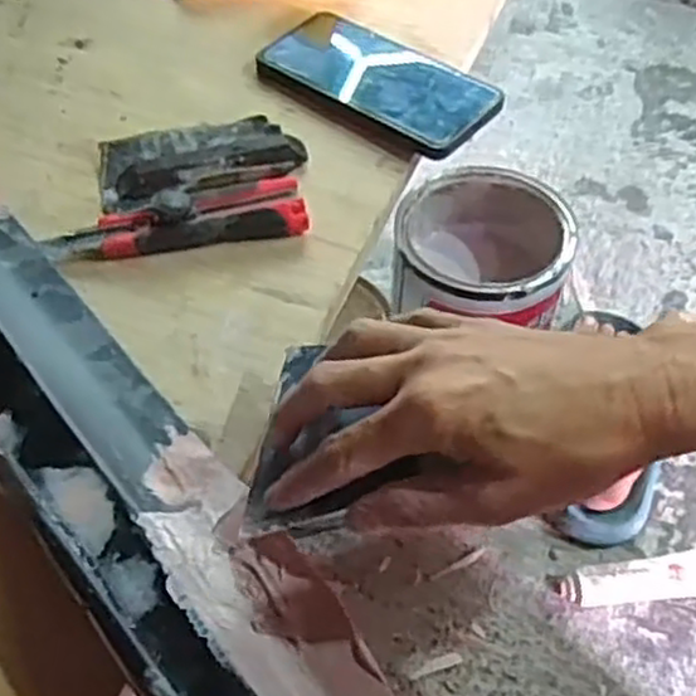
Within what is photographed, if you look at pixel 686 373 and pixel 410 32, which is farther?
pixel 410 32

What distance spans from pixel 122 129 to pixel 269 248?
154mm

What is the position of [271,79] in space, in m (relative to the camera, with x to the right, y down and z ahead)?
(-0.056, -0.189, 0.628)

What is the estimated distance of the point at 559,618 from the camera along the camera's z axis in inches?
31.34

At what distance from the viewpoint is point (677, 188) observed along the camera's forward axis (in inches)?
45.24

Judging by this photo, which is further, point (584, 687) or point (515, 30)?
point (515, 30)

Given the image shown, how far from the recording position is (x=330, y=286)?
508mm

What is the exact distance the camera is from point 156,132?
0.578 metres

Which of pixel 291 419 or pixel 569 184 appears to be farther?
pixel 569 184

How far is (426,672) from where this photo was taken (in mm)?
768

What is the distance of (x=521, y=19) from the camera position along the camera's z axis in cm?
137.4

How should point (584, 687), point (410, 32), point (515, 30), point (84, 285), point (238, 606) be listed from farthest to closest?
point (515, 30) > point (584, 687) > point (410, 32) > point (84, 285) > point (238, 606)

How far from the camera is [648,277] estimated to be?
1050 millimetres

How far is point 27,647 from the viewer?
374 mm

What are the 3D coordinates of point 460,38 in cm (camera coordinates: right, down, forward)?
(8.2, -23.0, 67.2)

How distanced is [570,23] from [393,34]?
2.666 ft

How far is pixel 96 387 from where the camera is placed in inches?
17.27

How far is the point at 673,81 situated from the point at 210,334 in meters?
1.024

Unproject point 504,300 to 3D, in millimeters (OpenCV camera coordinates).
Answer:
(135, -41, 777)

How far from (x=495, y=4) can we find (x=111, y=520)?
1.680 feet

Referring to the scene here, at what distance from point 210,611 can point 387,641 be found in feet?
1.522

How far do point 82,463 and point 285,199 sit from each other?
214 millimetres

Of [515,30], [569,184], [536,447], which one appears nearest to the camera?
[536,447]
